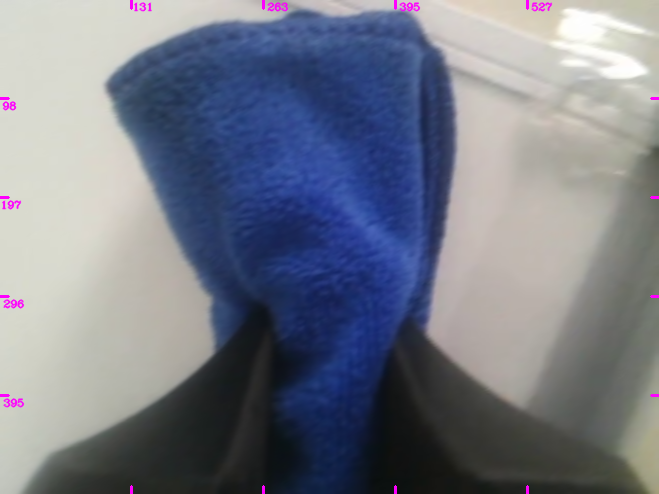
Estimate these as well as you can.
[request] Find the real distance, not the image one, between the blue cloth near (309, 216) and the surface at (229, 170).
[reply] 1.8cm
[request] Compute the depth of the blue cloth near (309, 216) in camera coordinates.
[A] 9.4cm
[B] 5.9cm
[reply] A
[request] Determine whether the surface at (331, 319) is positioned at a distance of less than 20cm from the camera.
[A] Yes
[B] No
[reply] A
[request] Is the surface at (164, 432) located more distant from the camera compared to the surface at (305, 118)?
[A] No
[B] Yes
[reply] A
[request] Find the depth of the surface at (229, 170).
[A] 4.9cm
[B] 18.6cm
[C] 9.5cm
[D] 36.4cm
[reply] C
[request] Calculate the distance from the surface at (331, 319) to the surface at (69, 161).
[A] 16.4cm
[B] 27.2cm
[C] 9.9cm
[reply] C
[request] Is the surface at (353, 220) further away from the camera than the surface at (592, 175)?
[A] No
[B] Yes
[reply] A
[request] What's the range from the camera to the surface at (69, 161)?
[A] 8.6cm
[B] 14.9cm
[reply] B
